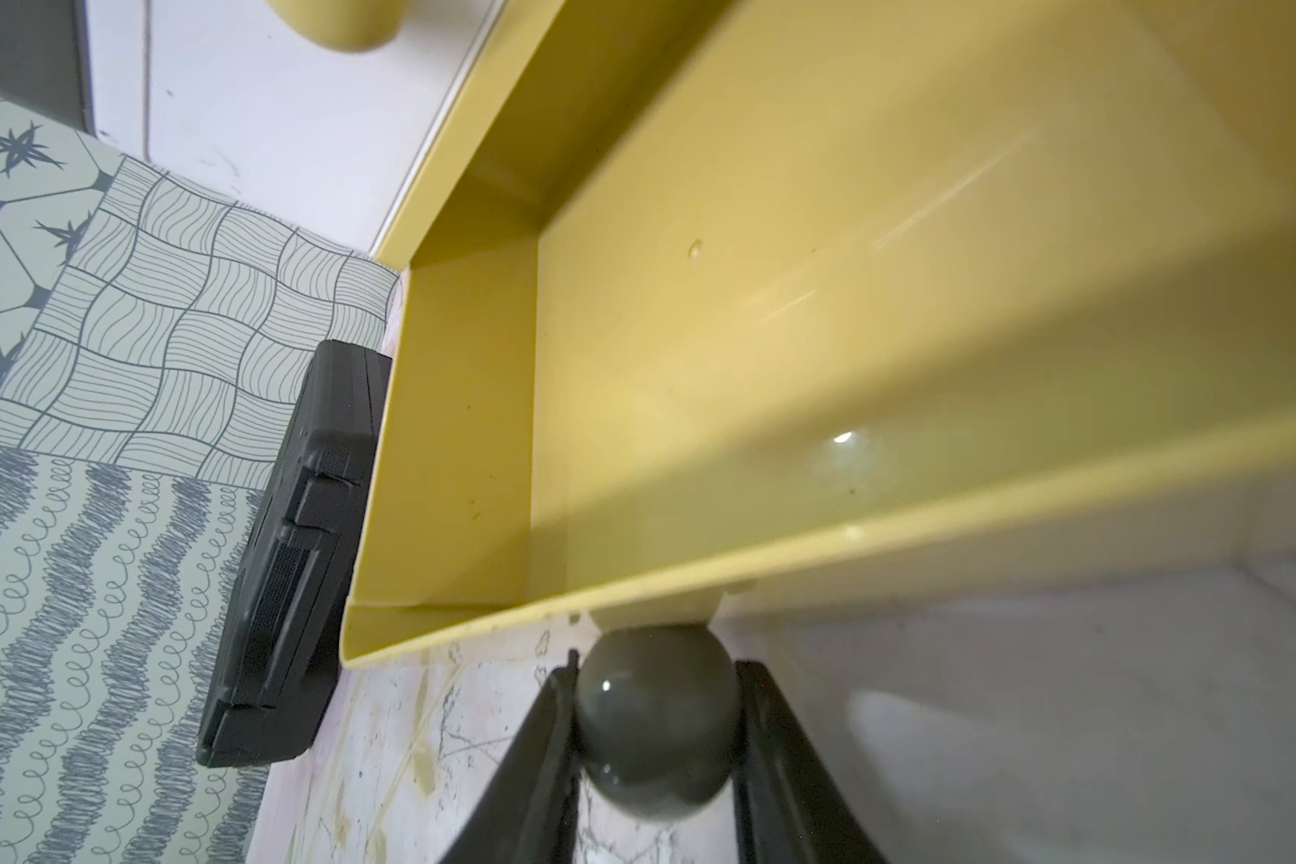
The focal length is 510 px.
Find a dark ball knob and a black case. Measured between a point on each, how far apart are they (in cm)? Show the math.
Dark ball knob: at (656, 677), depth ≈ 7.6 cm
Black case: at (275, 673), depth ≈ 31.8 cm
Offset across the image ≈ 26.7 cm
Depth offset = 31.8 - 7.6 = 24.2 cm
Total distance = √(offset across the image² + depth offset²) = √(26.7² + 24.2²) = 36.0 cm
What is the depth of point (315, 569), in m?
0.307
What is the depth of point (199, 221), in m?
0.515
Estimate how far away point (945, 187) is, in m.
0.094
